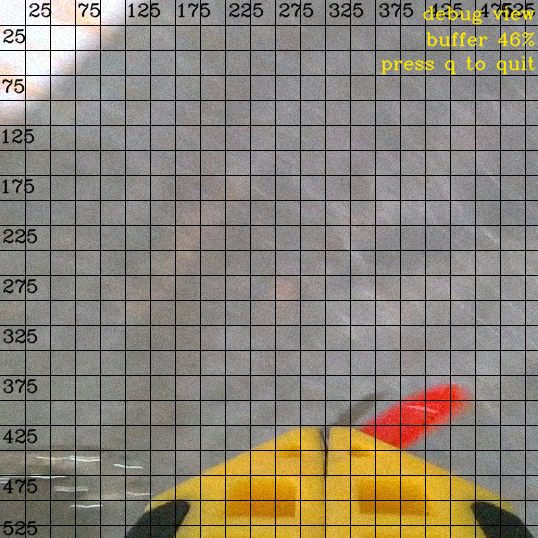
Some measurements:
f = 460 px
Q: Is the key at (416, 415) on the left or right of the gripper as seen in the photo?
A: right
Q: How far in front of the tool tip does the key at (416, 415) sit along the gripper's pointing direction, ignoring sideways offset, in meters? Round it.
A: about 0.13 m
